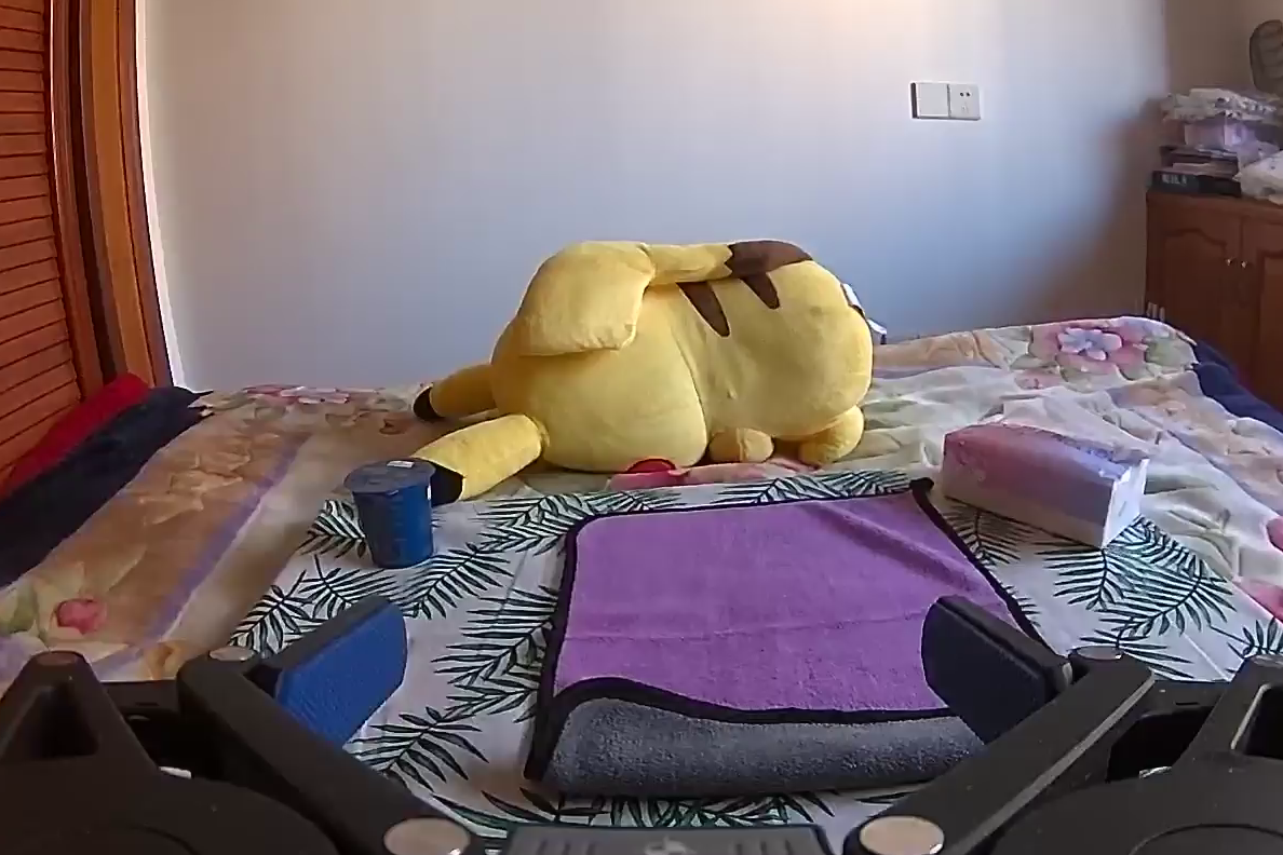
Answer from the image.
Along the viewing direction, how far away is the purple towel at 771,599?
49.2 centimetres

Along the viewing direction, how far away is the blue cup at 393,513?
54.4 centimetres

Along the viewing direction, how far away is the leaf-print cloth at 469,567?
55.8 centimetres

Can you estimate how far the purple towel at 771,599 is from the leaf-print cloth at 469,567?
21.8 centimetres

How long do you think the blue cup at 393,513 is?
7.8 centimetres

